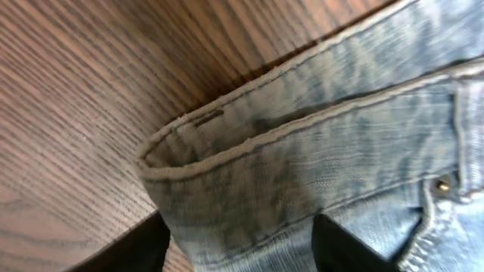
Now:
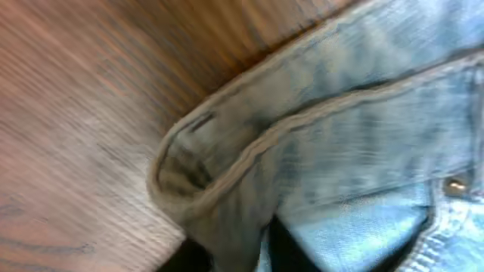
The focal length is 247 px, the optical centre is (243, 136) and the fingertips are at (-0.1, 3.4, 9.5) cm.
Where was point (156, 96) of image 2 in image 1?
[164, 100]
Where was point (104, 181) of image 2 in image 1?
[111, 179]
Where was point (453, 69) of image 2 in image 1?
[429, 81]
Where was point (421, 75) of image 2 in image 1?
[401, 86]
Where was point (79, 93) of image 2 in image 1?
[93, 97]
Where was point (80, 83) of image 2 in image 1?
[95, 88]
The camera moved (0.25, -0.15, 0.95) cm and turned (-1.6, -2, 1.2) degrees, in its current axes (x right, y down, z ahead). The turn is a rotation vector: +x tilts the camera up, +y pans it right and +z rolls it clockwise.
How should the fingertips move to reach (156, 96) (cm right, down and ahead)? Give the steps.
Same point in image 1: (164, 100)
Lens distortion: small
Without the rotation = (164, 100) rotated by (1.6, 2, -1.2) degrees = (172, 95)
Parallax in x = 172 − 156 = 16 px
Pixels from centre = 172 − 243 = -71 px
Depth = (focal length × move right − pixels from centre × move ahead) / parallax = (247 × 0.25 − (-71) × 0.95) / 16 = (61.75 − (-67.45)) / 16 = 129.2 / 16 = 8.1 cm
Right of the camera = (x − centre x) × depth / focal length = (156 − 243) × 8.1 / 247 = -2.9 cm
Down from the camera = (y − centre y) × depth / focal length = (96 − 136) × 8.1 / 247 = -1.3 cm
From the fingertips = (right, down, depth) − fingertips = (-2.9, -1.3, 8.1) − (-0.1, 3.4, 9.5) = (-2.8, -4.7, -1.4) cm
Between the fingers? no
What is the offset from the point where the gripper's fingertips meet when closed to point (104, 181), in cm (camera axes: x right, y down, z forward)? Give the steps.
Same point in image 1: (111, 179)
Lens distortion: small
Without the rotation = (111, 179) rotated by (1.6, 2, -1.2) degrees = (123, 174)
Parallax in x = 123 − 104 = 19 px
Pixels from centre = 123 − 243 = -120 px
Depth = (focal length × move right − pixels from centre × move ahead) / parallax = (247 × 0.25 − (-120) × 0.95) / 19 = (61.75 − (-114)) / 19 = 175.75 / 19 = 9.2 cm
Right of the camera = (x − centre x) × depth / focal length = (104 − 243) × 9.2 / 247 = -5.2 cm
Down from the camera = (y − centre y) × depth / focal length = (181 − 136) × 9.2 / 247 = 1.7 cm
From the fingertips = (right, down, depth) − fingertips = (-5.2, 1.7, 9.2) − (-0.1, 3.4, 9.5) = (-5.1, -1.7, -0.3) cm
Between the fingers? no
